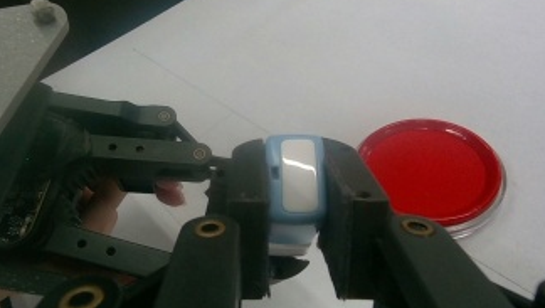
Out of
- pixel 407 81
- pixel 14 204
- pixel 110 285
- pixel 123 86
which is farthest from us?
pixel 123 86

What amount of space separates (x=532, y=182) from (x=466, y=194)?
0.140ft

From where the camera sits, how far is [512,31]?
0.964 ft

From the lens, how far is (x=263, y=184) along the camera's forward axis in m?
0.081

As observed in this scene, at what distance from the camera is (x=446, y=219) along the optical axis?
0.183 m

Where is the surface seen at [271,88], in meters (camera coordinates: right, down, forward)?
(-0.001, -0.056, 0.311)

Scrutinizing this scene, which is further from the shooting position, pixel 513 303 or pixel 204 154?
pixel 204 154

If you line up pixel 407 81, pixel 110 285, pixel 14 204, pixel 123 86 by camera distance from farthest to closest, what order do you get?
1. pixel 123 86
2. pixel 407 81
3. pixel 14 204
4. pixel 110 285

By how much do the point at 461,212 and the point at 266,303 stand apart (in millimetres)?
108

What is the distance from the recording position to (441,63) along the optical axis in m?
0.286

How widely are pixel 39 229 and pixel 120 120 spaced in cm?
4.8

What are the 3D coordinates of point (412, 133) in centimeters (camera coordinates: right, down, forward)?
(8.6, -1.2, 22.7)

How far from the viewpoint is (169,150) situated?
0.469 ft

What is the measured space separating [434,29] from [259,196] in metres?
0.303

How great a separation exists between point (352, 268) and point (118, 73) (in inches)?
14.71

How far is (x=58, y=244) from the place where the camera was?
118 mm

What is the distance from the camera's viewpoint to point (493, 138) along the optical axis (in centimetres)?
22.9

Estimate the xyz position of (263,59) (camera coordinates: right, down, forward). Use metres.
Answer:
(-0.009, -0.089, 0.343)

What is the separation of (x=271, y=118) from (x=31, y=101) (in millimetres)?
195

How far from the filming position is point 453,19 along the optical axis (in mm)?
322

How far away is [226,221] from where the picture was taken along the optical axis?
2.82 inches

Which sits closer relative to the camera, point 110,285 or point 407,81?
point 110,285

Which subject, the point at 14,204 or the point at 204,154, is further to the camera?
the point at 204,154
